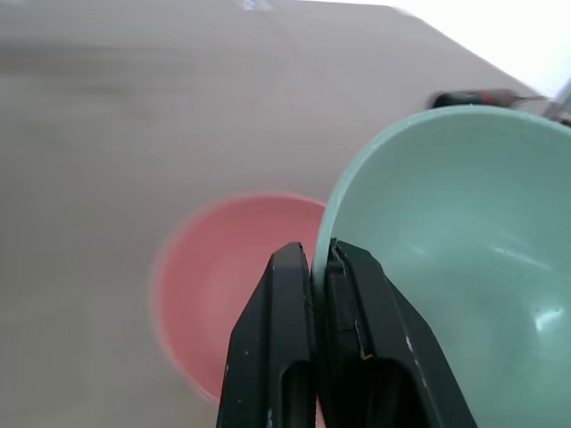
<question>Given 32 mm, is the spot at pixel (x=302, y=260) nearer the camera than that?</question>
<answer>No.</answer>
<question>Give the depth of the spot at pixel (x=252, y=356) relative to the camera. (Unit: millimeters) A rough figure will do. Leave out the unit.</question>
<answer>61</answer>
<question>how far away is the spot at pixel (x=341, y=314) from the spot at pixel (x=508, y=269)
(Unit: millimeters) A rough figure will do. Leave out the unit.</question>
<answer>107</answer>
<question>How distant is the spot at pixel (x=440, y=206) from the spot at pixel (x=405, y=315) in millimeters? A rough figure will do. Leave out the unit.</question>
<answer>78</answer>
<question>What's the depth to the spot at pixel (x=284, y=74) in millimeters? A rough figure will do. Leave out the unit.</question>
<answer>463</answer>
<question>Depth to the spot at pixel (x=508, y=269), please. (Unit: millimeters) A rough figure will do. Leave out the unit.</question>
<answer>139</answer>
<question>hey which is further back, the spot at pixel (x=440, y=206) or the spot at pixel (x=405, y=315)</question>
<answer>spot at pixel (x=440, y=206)</answer>
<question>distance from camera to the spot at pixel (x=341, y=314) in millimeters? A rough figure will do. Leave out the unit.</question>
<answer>67</answer>
